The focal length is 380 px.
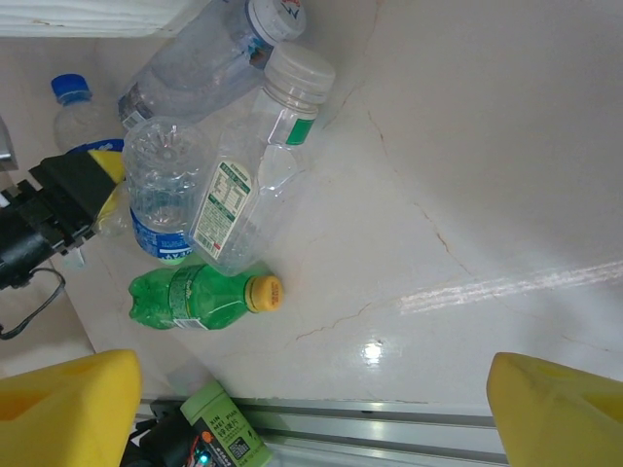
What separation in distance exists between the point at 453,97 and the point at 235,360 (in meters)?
0.34

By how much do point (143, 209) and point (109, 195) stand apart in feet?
0.15

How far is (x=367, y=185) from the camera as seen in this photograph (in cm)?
26.0

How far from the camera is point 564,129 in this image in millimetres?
187

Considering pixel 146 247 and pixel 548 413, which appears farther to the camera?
pixel 146 247

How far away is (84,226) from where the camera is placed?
1.014ft

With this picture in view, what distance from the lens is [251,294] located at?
0.31 metres

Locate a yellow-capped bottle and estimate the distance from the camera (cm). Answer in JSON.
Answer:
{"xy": [196, 297], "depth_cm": 32.4}

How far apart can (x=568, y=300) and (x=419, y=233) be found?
9.0cm

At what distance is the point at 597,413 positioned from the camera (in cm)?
6.4

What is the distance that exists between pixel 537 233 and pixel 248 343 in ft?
0.95

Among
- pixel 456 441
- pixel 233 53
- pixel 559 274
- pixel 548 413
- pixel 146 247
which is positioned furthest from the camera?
pixel 146 247

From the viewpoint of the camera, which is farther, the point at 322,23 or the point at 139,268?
the point at 139,268

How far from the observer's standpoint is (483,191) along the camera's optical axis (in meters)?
0.22

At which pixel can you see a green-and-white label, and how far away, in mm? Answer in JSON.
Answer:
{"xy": [244, 195], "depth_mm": 249}

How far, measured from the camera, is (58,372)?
77mm

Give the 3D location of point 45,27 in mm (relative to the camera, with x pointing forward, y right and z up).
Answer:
(200, -140, 109)

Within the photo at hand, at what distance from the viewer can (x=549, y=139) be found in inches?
7.56

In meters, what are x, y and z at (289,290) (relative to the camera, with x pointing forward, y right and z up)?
(0.336, -0.018, -0.050)
